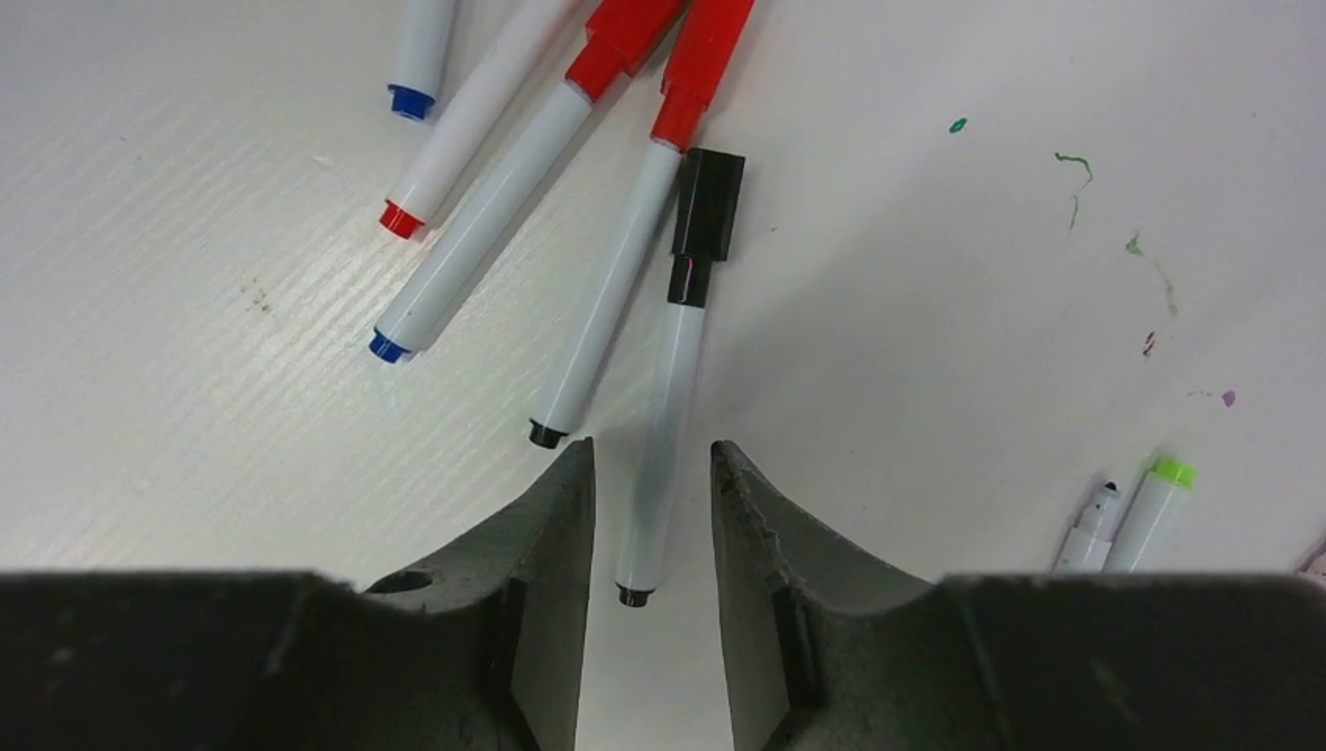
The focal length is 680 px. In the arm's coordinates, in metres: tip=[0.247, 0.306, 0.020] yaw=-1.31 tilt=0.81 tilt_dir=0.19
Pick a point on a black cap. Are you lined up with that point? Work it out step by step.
Black cap: at (707, 202)
Going straight down, the gripper lands at: (649, 445)
Gap right in the image: about 0.011 m
Gap up in the image: about 0.054 m
Image right, in the arm's axes = (cos(yaw), sin(yaw)) = (cos(-1.31), sin(-1.31)) = (0.258, -0.966)
Image up, in the arm's axes = (-sin(yaw), cos(yaw)) = (0.966, 0.258)
Move = gap right * image right + gap up * image up = 0.011 * (0.258, -0.966) + 0.054 * (0.966, 0.258) = (0.055, 0.003) m
New position = tip + move = (0.247, 0.306) + (0.055, 0.003) = (0.302, 0.309) m
Length of the move = sqrt(0.055^2 + 0.003^2) = 0.055 m
Lined up (within 0.02 m)? 0.055 >= 0.02, so no
